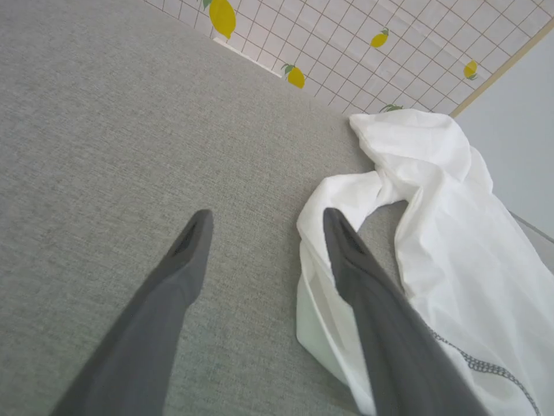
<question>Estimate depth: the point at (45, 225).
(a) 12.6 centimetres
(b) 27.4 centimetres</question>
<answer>(a)</answer>
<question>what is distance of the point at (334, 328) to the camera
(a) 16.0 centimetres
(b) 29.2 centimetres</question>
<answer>(a)</answer>
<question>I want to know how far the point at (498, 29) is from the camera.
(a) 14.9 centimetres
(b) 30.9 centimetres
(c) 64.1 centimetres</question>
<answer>(c)</answer>
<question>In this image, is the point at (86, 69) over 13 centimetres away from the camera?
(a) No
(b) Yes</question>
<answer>(b)</answer>
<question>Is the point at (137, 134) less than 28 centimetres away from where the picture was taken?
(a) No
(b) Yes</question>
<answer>(b)</answer>
